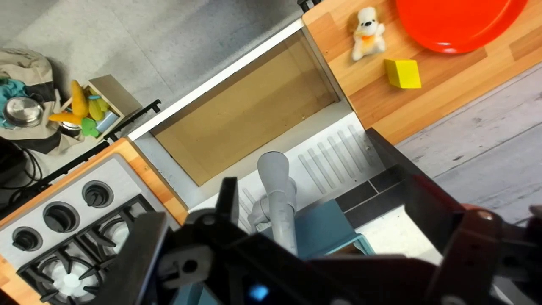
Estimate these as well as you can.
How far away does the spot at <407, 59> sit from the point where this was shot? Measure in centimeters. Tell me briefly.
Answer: Looking through the camera, the spot at <407, 59> is about 44.5 cm away.
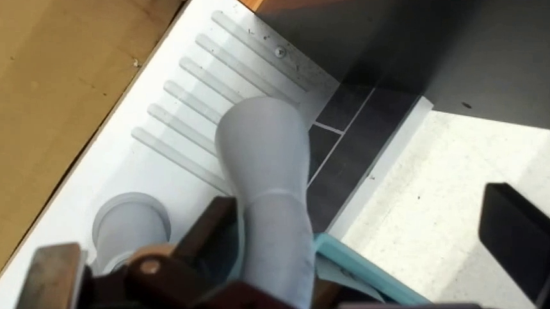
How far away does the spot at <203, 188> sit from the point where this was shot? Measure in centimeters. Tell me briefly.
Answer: Looking through the camera, the spot at <203, 188> is about 31.1 cm away.
